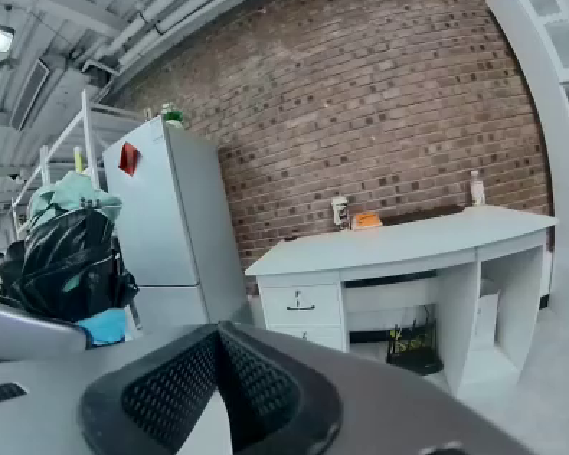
- Find the distance between pixel (362,147) and the camera.
- I'd say 4.0 feet.
- Would pixel (198,118) be farther from the viewpoint than pixel (68,303)?
- Yes.
- does pixel (126,95) exceed 2.1 feet in distance from the camera
- Yes.
